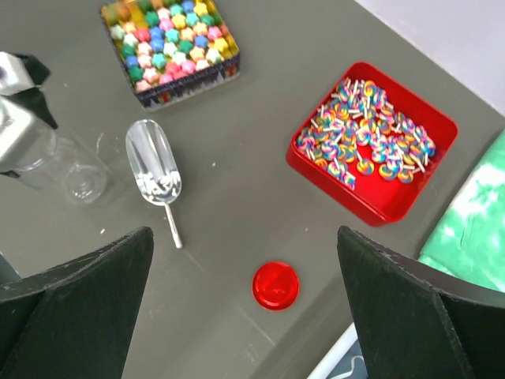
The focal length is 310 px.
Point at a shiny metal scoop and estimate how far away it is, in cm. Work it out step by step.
Location: (151, 159)
Endpoints: (137, 121), (182, 246)
Size in pixels = √((182 - 137)² + (246 - 121)²) = 133 px
Physical size ≈ 18.1 cm
Distance = focal length · physical size / size in pixels = 310 · 18.1 / 133 = 42.2 cm
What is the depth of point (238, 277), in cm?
43.2
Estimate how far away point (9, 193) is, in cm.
44.9
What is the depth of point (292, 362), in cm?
40.7
